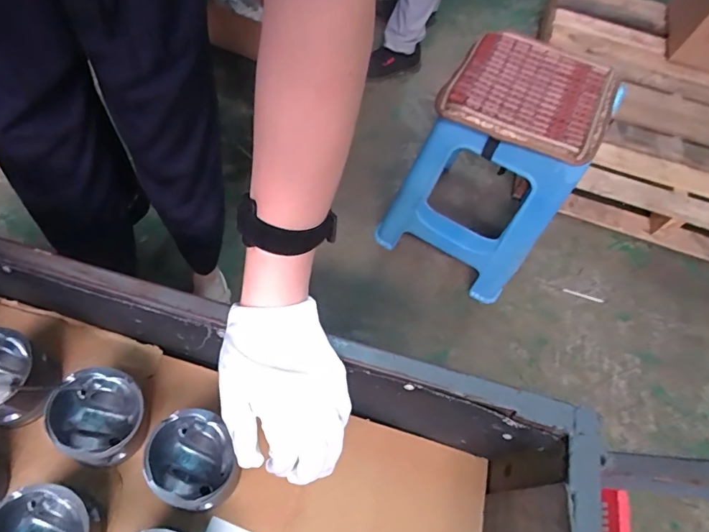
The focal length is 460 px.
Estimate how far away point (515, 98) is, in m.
0.864
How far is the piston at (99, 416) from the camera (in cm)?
45.6
